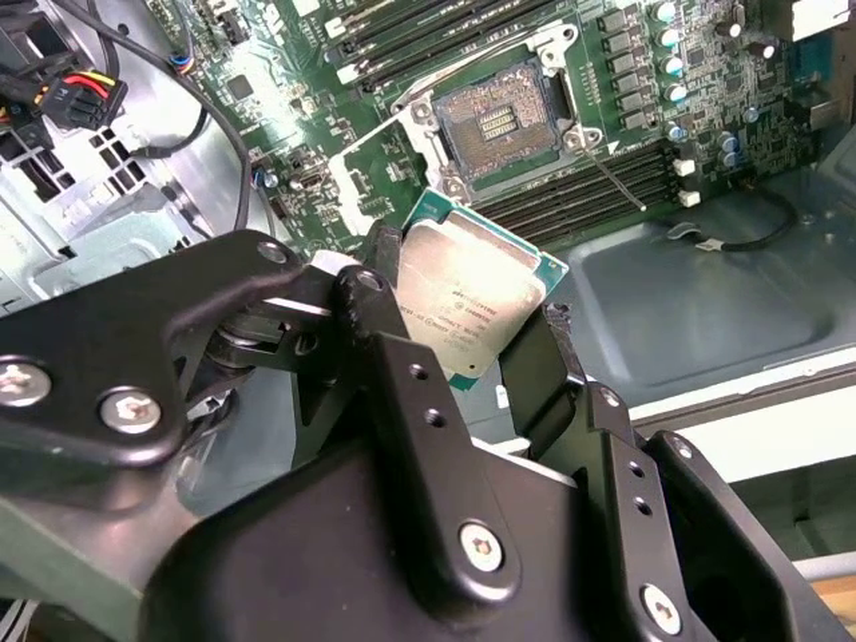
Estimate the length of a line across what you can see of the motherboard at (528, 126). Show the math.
Physical size ≈ 30.8 cm
Edges: (237, 126), (821, 126)
Apparent size = 821 − 237 = 584 px
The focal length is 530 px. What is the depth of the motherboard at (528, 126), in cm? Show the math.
Distance = focal length × physical size / apparent size = 530 × 30.8 / 584 = 28.0 cm
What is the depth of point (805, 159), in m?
0.297
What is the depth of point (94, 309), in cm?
7.2
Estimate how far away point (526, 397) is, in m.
0.140
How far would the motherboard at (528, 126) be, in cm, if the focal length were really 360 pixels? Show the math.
Distance = focal length × physical size / apparent size = 360 × 30.8 / 584 = 19.0 cm
